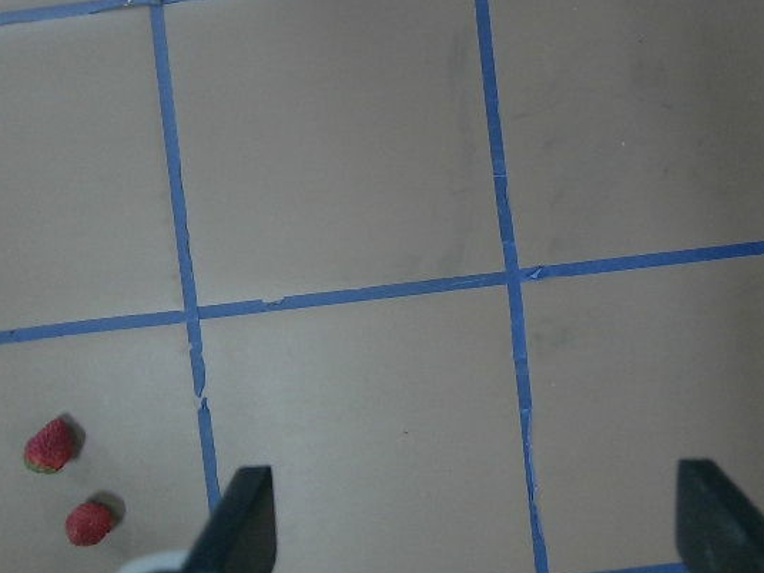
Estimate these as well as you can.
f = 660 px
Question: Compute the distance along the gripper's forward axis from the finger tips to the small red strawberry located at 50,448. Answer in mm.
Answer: roughly 302 mm

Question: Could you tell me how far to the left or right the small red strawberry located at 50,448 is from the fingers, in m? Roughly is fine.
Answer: left: 0.28 m

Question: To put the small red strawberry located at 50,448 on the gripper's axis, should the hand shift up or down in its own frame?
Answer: down

